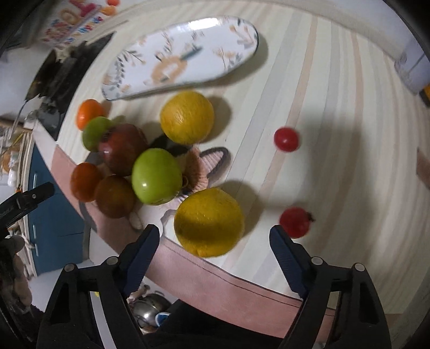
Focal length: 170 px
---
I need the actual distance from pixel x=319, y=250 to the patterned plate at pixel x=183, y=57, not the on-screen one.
Around 32.1 cm
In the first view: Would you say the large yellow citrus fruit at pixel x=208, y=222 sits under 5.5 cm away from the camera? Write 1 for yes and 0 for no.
0
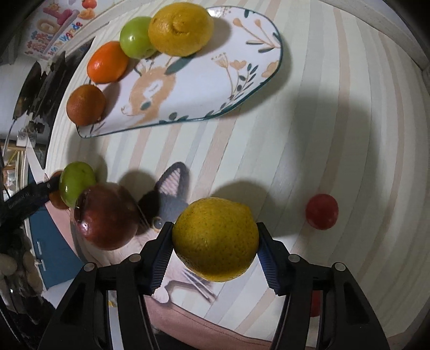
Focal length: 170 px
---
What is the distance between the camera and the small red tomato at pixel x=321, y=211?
Around 9.8 cm
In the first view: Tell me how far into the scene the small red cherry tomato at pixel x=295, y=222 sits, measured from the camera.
Around 13.7 cm
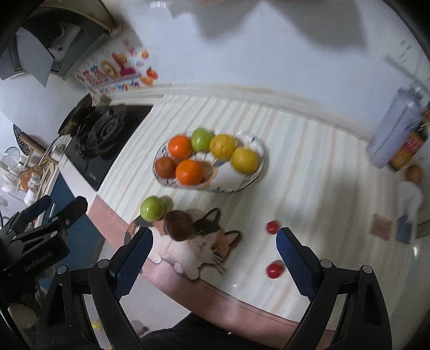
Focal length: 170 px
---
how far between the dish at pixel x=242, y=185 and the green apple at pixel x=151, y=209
Around 20.3 cm
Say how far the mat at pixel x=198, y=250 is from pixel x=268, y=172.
Around 23.0 cm
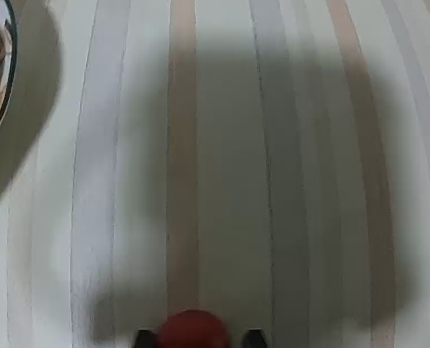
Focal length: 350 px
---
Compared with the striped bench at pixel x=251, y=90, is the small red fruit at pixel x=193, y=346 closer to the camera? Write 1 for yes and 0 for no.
1
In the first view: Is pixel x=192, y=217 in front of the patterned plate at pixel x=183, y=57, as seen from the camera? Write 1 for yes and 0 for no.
1
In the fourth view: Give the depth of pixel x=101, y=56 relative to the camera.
Around 15.6 cm
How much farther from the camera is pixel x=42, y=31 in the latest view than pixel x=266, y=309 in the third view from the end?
4.6 cm
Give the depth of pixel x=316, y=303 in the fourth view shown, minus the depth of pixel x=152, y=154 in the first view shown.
-2.1 cm
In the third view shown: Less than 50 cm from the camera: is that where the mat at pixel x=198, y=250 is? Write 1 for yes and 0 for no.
1
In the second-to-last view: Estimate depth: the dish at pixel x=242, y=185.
Around 34.2 cm
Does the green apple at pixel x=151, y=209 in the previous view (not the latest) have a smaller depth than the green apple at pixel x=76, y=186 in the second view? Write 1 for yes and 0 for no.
0
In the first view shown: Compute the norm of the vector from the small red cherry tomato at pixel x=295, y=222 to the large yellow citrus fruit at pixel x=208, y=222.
Around 7.9 cm
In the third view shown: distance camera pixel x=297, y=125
Around 38.8 cm
